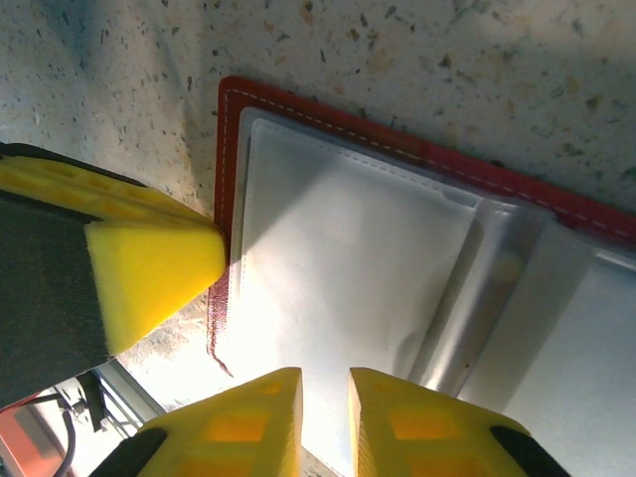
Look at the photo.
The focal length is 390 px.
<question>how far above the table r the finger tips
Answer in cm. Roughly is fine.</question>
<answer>2 centimetres</answer>
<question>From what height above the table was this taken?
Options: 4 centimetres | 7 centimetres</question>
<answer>7 centimetres</answer>
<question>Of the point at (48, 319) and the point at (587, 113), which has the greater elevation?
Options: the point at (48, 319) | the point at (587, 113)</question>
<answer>the point at (48, 319)</answer>
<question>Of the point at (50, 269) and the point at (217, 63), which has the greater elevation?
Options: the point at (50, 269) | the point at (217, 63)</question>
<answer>the point at (50, 269)</answer>
